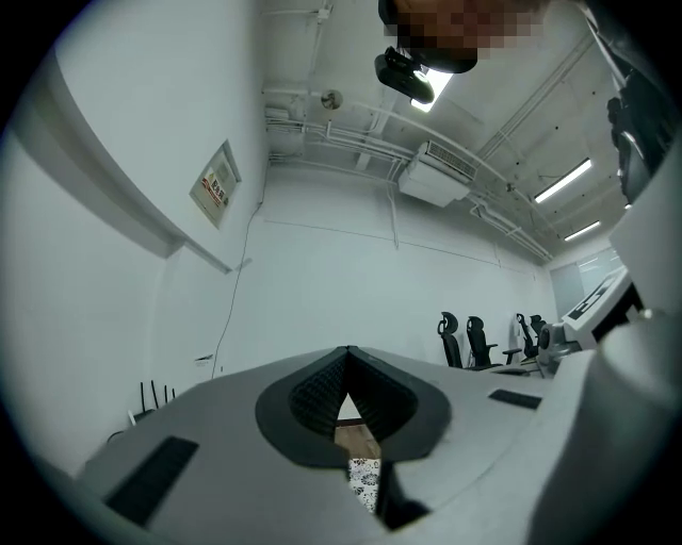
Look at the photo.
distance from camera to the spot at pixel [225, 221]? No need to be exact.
Approximately 104cm
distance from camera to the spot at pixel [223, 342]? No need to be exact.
Approximately 112cm
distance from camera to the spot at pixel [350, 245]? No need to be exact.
Approximately 169cm
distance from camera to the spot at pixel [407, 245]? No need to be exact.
Approximately 188cm
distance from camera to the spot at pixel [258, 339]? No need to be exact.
Approximately 125cm
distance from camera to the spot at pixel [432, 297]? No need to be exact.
Approximately 177cm
